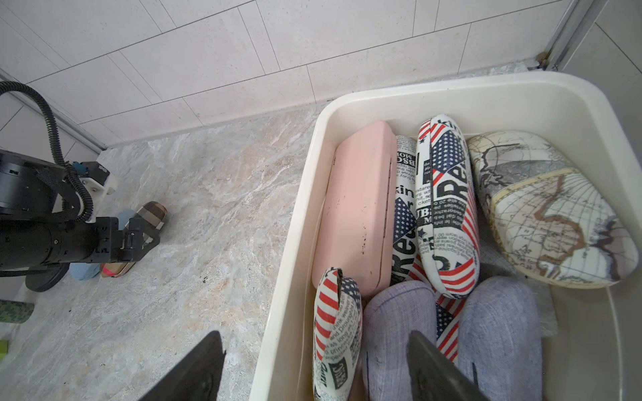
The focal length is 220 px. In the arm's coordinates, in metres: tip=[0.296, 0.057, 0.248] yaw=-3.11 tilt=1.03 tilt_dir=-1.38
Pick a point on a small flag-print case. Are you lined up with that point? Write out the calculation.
Small flag-print case: pixel (337, 329)
Where the gripper would land if lowered vertically: (326, 345)
Gap right in the image: about 0.006 m
Gap up in the image: about 0.006 m
Image right, in the arm's axes = (cos(yaw), sin(yaw)) = (cos(-3.11), sin(-3.11)) = (-1.000, -0.032)
Image up, in the arm's axes = (-sin(yaw), cos(yaw)) = (0.032, -1.000)
Move = gap right * image right + gap up * image up = 0.006 * (-1.000, -0.032) + 0.006 * (0.032, -1.000) = (-0.006, -0.006) m
Target = tip + move = (0.296, 0.057) + (-0.006, -0.006) = (0.290, 0.051) m
Distance to move = sqrt((-0.006)^2 + (-0.006)^2) = 0.008 m
Lined up (within 0.02 m)? 0.008 < 0.02, so yes
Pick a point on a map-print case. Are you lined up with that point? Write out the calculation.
Map-print case: pixel (548, 208)
Where the gripper would land if lowered vertically: (326, 345)
Gap right in the image: about 0.146 m
Gap up in the image: about 0.074 m
Image right, in the arm's axes = (cos(yaw), sin(yaw)) = (cos(-3.11), sin(-3.11)) = (-1.000, -0.032)
Image up, in the arm's axes = (-sin(yaw), cos(yaw)) = (0.032, -1.000)
Move = gap right * image right + gap up * image up = 0.146 * (-1.000, -0.032) + 0.074 * (0.032, -1.000) = (-0.144, -0.079) m
Target = tip + move = (0.296, 0.057) + (-0.144, -0.079) = (0.152, -0.022) m
Distance to move = sqrt((-0.144)^2 + (-0.079)^2) = 0.164 m
Lined up (within 0.02 m)? 0.164 >= 0.02, so no
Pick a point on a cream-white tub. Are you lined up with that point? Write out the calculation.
Cream-white tub: pixel (302, 208)
Where the gripper would land if lowered vertically: (326, 345)
Gap right in the image: about -0.027 m
Gap up in the image: about 0.103 m
Image right, in the arm's axes = (cos(yaw), sin(yaw)) = (cos(-3.11), sin(-3.11)) = (-1.000, -0.032)
Image up, in the arm's axes = (-sin(yaw), cos(yaw)) = (0.032, -1.000)
Move = gap right * image right + gap up * image up = -0.027 * (-1.000, -0.032) + 0.103 * (0.032, -1.000) = (0.030, -0.102) m
Target = tip + move = (0.296, 0.057) + (0.030, -0.102) = (0.326, -0.045) m
Distance to move = sqrt(0.030^2 + (-0.102)^2) = 0.106 m
Lined up (within 0.02 m)? 0.106 >= 0.02, so no
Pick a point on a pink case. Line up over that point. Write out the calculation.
Pink case: pixel (354, 208)
Where the gripper would land if lowered vertically: (326, 345)
Gap right in the image: about 0.019 m
Gap up in the image: about 0.101 m
Image right, in the arm's axes = (cos(yaw), sin(yaw)) = (cos(-3.11), sin(-3.11)) = (-1.000, -0.032)
Image up, in the arm's axes = (-sin(yaw), cos(yaw)) = (0.032, -1.000)
Move = gap right * image right + gap up * image up = 0.019 * (-1.000, -0.032) + 0.101 * (0.032, -1.000) = (-0.016, -0.102) m
Target = tip + move = (0.296, 0.057) + (-0.016, -0.102) = (0.280, -0.045) m
Distance to move = sqrt((-0.016)^2 + (-0.102)^2) = 0.103 m
Lined up already (within 0.02 m)? 0.103 >= 0.02, so no
